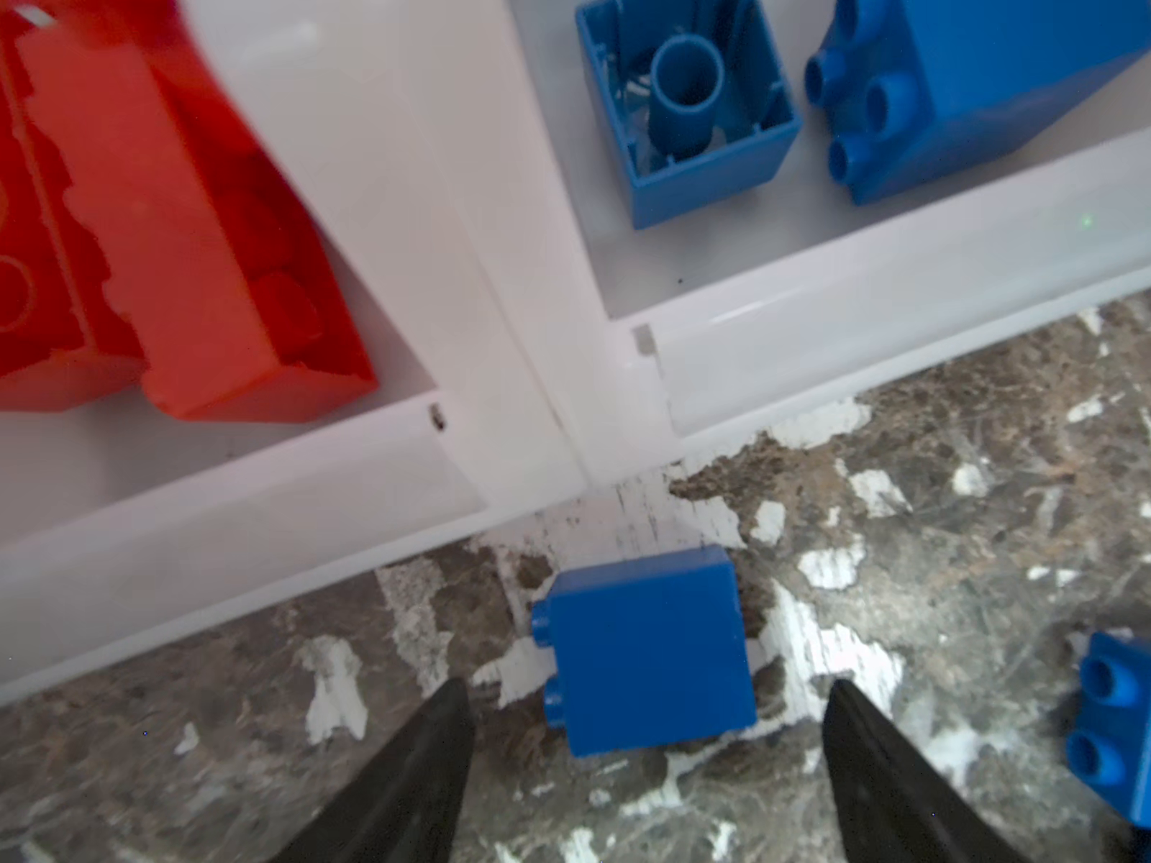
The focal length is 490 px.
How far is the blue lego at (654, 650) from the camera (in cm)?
9.9
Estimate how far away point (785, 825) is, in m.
0.113
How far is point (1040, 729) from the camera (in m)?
0.113
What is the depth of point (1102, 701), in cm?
10.3
